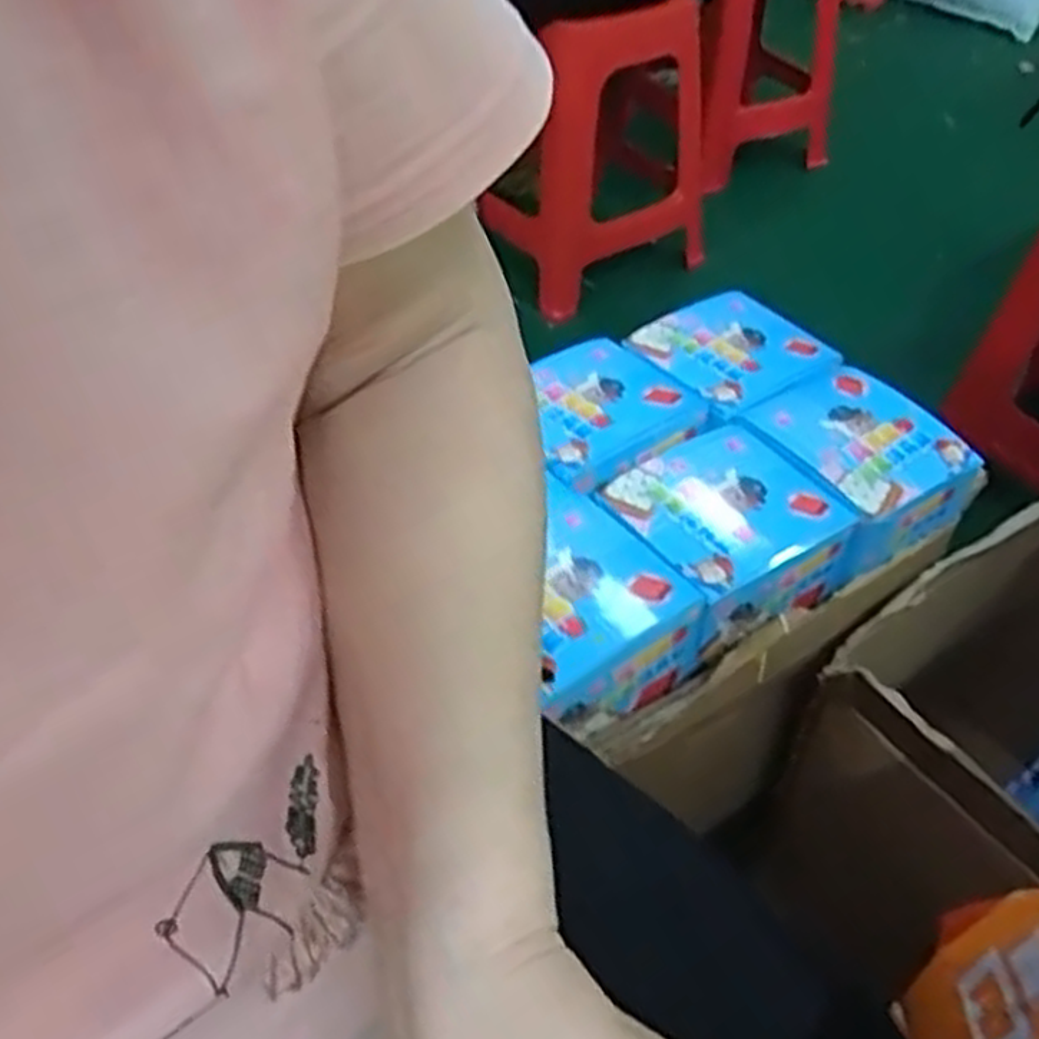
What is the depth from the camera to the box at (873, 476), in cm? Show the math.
Edges: (813, 377), (914, 545)
Physical size across the line of sight ~ 17.5 cm
Size in pixels = sqrt((914 - 813)**2 + (545 - 377)**2) = 196 px
Focal length ~ 1000 px
Depth = focal length * physical size / size in pixels = 1000 * 17.5 / 196 = 89.3 cm
